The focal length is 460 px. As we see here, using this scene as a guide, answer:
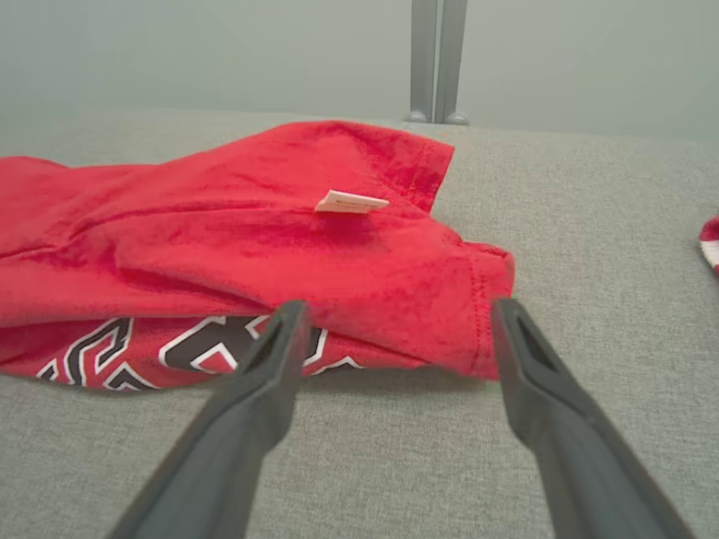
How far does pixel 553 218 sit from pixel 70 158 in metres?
0.41

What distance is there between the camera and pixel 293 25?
0.70 m

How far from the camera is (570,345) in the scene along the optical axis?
0.24 metres

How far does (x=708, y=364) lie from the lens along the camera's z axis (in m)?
0.23

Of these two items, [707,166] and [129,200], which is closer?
[129,200]

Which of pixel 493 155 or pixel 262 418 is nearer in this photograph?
pixel 262 418

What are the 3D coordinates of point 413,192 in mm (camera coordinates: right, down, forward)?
(32, -46, 271)

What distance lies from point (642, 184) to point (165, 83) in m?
0.76

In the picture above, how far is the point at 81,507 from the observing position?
0.20 metres

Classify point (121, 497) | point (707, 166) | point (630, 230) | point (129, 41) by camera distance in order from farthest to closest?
1. point (129, 41)
2. point (707, 166)
3. point (630, 230)
4. point (121, 497)

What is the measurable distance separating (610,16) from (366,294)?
644 mm

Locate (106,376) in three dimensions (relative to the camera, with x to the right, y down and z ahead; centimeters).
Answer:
(-12.3, 5.2, 22.4)

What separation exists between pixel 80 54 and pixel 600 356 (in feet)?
3.02

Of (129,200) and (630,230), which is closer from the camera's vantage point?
(129,200)

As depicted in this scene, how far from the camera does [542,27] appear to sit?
632 millimetres

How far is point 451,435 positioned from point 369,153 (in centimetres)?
15.8

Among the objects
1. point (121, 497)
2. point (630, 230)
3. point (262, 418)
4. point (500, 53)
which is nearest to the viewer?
point (262, 418)

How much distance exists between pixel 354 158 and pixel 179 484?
0.680 feet

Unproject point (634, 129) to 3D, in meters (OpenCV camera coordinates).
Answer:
(0.440, -0.224, 0.703)

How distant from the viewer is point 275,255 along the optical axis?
210mm

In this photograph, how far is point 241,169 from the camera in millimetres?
227

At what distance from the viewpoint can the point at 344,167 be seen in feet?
0.79

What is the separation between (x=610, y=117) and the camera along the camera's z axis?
0.70 metres
